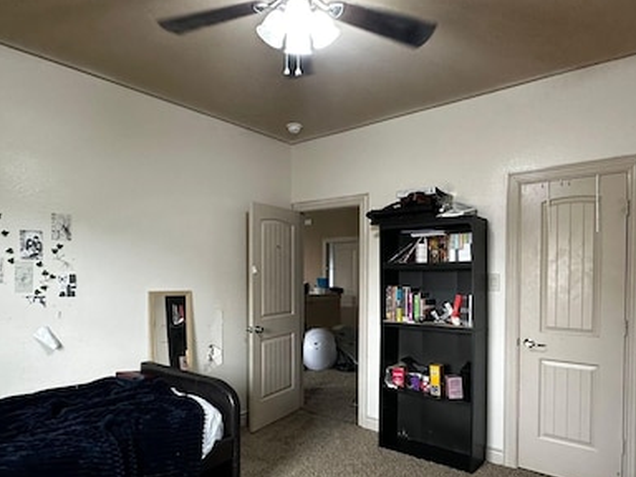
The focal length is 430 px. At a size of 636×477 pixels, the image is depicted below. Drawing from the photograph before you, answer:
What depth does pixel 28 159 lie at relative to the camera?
2660 mm

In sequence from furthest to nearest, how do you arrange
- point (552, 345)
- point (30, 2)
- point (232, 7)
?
point (552, 345) → point (30, 2) → point (232, 7)

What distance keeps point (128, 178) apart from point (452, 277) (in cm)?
246

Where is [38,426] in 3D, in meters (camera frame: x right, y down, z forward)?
(-1.34, 0.91, 1.98)

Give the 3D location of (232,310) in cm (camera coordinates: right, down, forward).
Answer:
(-74, 65, 372)

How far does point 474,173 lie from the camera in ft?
10.6

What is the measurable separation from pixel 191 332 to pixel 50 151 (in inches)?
61.4

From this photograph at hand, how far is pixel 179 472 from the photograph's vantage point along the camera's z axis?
1997mm

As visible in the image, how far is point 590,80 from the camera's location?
9.22ft

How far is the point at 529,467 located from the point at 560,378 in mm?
664

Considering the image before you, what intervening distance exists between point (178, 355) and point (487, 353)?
2294 mm

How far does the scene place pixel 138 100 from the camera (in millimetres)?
3236

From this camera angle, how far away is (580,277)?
2.72 meters

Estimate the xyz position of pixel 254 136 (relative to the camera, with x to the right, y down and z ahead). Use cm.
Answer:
(-58, -89, 406)

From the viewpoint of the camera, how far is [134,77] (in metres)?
3.03

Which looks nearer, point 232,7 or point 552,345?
point 232,7

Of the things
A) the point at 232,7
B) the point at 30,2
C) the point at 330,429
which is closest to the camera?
the point at 232,7

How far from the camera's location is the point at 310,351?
228 inches

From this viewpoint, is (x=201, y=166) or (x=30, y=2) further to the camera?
(x=201, y=166)

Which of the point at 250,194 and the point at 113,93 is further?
the point at 250,194

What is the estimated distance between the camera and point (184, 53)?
2699mm

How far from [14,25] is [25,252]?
1.22 metres

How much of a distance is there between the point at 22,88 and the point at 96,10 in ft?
2.61
